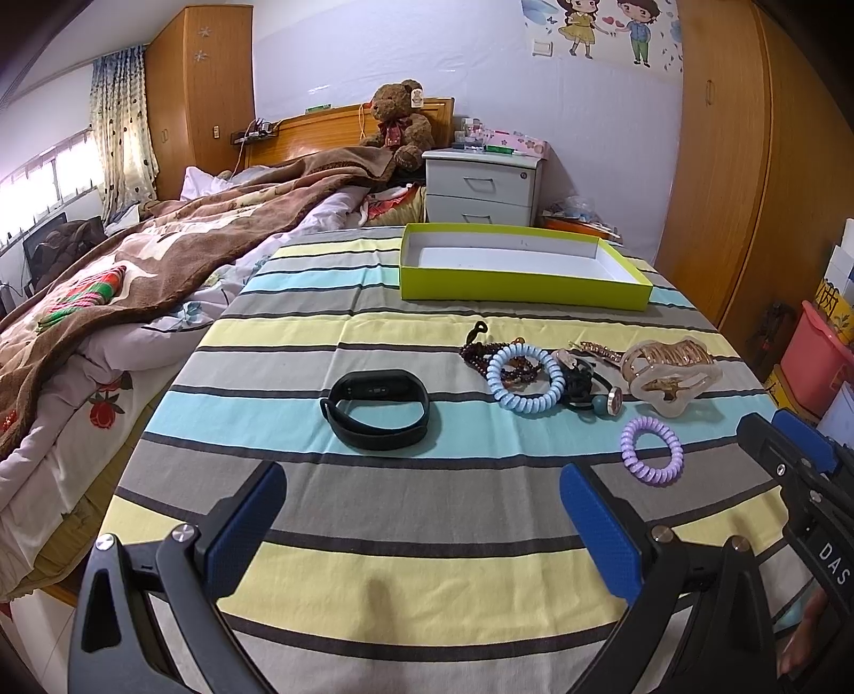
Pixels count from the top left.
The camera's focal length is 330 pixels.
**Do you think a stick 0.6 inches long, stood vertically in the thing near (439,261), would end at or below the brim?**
Yes.

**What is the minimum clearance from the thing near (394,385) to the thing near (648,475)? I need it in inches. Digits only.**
4.8

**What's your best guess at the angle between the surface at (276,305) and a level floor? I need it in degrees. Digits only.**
0

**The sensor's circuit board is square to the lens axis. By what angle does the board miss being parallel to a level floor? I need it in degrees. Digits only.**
52

